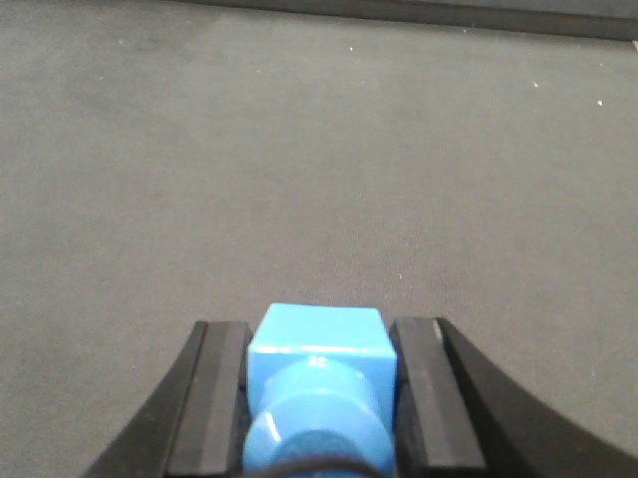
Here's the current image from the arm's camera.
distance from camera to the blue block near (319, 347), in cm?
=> Maybe 10.1 cm.
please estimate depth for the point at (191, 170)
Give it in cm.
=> Around 65.0 cm.
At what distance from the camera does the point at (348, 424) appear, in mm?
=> About 85 mm.
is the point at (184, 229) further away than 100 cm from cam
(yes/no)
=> no
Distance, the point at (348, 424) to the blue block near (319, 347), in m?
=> Approximately 0.019 m.
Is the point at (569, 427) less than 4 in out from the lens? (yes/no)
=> yes
